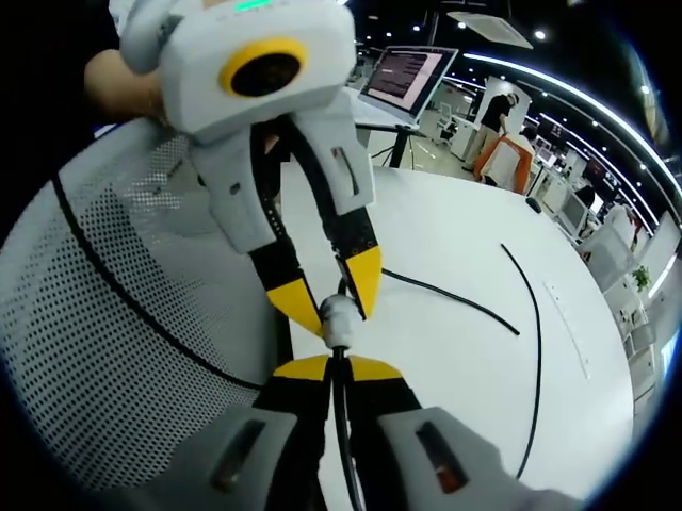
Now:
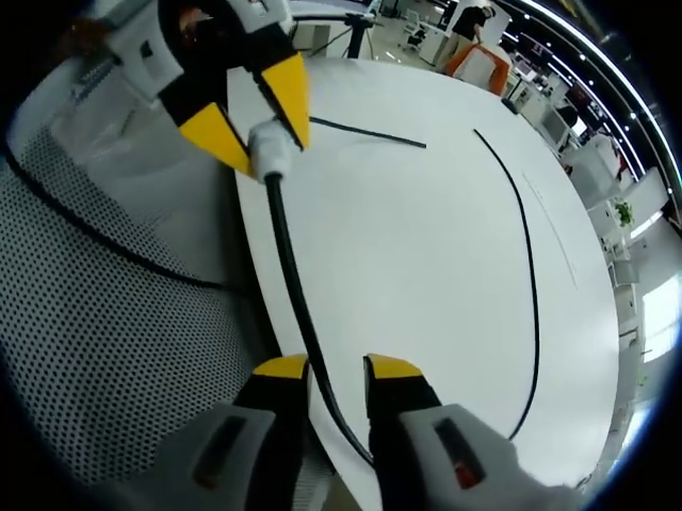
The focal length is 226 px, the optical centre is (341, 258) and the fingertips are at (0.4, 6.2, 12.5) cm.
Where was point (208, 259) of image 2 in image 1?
[251, 361]
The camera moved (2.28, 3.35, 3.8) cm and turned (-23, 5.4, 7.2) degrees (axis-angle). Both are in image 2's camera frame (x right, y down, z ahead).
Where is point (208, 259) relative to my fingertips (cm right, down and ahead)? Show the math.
In image 1: (251, 361)
Lens distortion: too large to triangulate
Depth: about 19.1 cm
Right of the camera: about -12.9 cm
Down from the camera: about 0.1 cm
Offset = (right, down, depth) - fingertips = (-12.9, 0.1, 19.1) - (0.4, 6.2, 12.5) = (-13.3, -6.1, 6.6) cm
Would closing now pinch that exact spot? no
